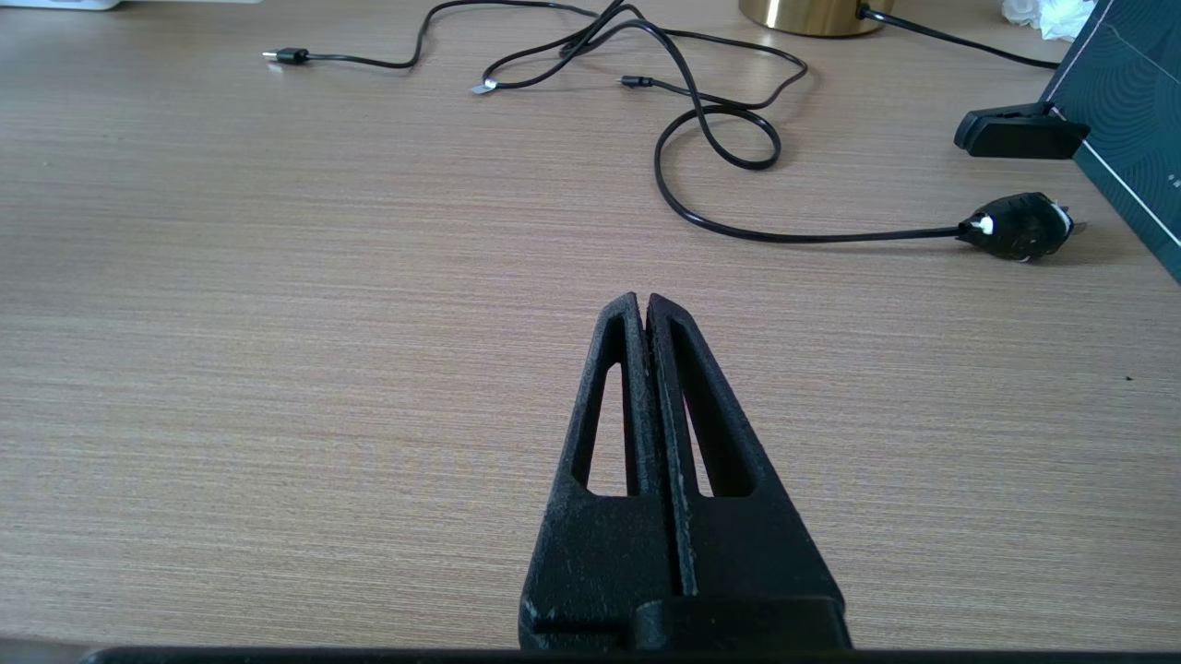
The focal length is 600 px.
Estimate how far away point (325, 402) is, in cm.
23.7
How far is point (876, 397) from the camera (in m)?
0.24
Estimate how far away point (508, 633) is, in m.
0.18
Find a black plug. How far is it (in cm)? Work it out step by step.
Position in the image: (1019, 227)
Opposite edges: (1006, 196), (1025, 261)
Apparent size = √((1025 - 1006)² + (261 - 196)²) = 68 px
Actual size ≈ 3.3 cm
Depth = focal length × actual size / apparent size = 600 × 3.3 / 68 = 29.1 cm
